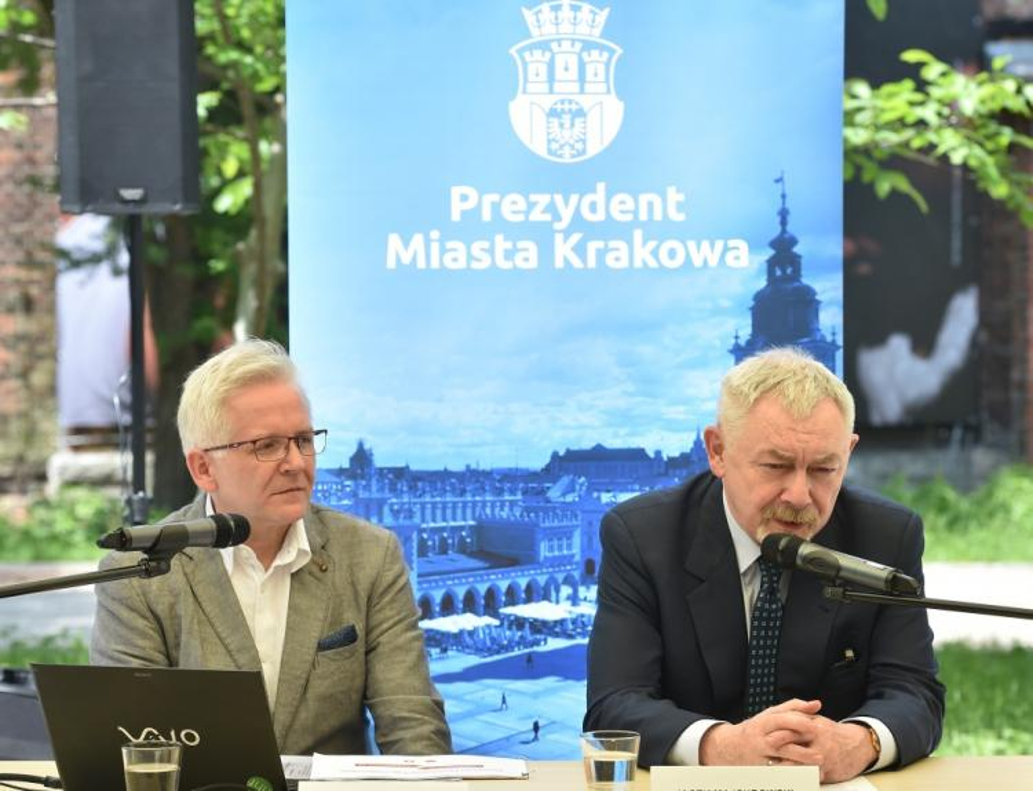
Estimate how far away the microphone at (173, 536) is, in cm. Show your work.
Edge pixels: (97, 541), (250, 528)
Real span across the view ≈ 24.1 cm
Apparent span = √((250 − 97)² + (541 − 528)²) = 154 px
Focal length ≈ 3030 px
Distance = focal length × real span / apparent span = 3030 × 24.1 / 154 = 474.2 cm
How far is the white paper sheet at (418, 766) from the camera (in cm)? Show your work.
Edge pixels: (311, 767), (528, 767)
Real span across the view ≈ 36.3 cm
Apparent span = 528 − 311 = 217 px
Distance = focal length × real span / apparent span = 3030 × 36.3 / 217 = 506.9 cm
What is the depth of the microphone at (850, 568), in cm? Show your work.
Edge pixels: (761, 543), (920, 595)
Real span across the view ≈ 24.8 cm
Apparent span = √((920 − 761)² + (595 − 543)²) = 167 px
Distance = focal length × real span / apparent span = 3030 × 24.8 / 167 = 450.0 cm
